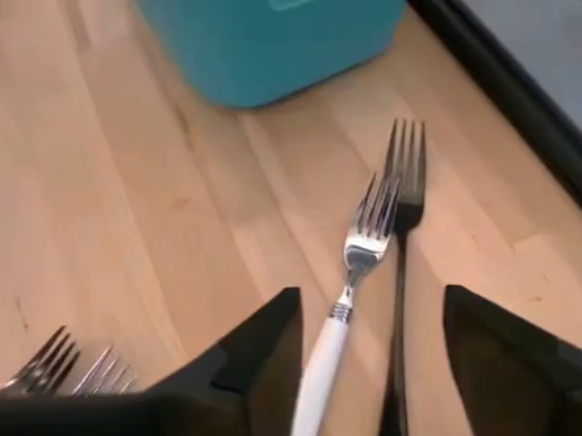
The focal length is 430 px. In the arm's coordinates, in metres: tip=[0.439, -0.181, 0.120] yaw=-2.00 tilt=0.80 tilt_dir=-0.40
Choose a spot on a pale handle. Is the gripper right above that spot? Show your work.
Pale handle: at (322, 367)
Where the gripper would land: (356, 375)
Offset right in the image ≈ -0.018 m
Offset up in the image ≈ 0.004 m
Image right, in the arm's axes = (cos(yaw), sin(yaw)) = (cos(-2.00), sin(-2.00)) = (-0.416, -0.909)
Image up, in the arm's axes = (-sin(yaw), cos(yaw)) = (0.909, -0.416)
Move = offset right × image right + offset up × image up = -0.018 × (-0.416, -0.909) + 0.004 × (0.909, -0.416) = (0.011, 0.015) m
New position = tip + move = (0.439, -0.181) + (0.011, 0.015) = (0.450, -0.166) m
Distance to move = √(0.011² + 0.015²) = 0.019 m
Lined up (within 0.02 m)? 0.019 < 0.02, so yes
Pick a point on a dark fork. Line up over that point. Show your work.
Dark fork: at (38, 378)
Where the gripper would land: (356, 375)
Offset right in the image ≈ -0.163 m
Offset up in the image ≈ -0.003 m
Image right, in the arm's axes = (cos(yaw), sin(yaw)) = (cos(-2.00), sin(-2.00)) = (-0.416, -0.909)
Image up, in the arm's axes = (-sin(yaw), cos(yaw)) = (0.909, -0.416)
Move = offset right × image right + offset up × image up = -0.163 × (-0.416, -0.909) + (-0.003) × (0.909, -0.416) = (0.065, 0.149) m
New position = tip + move = (0.439, -0.181) + (0.065, 0.149) = (0.504, -0.032) m
Distance to move = √(0.065² + 0.149²) = 0.163 m
Lined up to begin with (within 0.02 m)? 0.163 ≥ 0.02, so no
